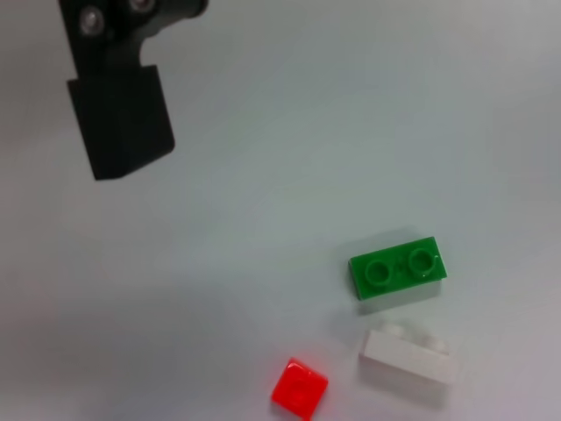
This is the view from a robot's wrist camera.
Question: In the picture, if the red block at pixel (301, 388) slid a little to the right, would the sideways gap between the red block at pixel (301, 388) and the green block at pixel (404, 267) widen?
Answer: no

Question: To bring the green block at pixel (404, 267) into the middle of the view after focusing on the red block at pixel (301, 388), should I tell the operator to pan right or left?
Answer: right

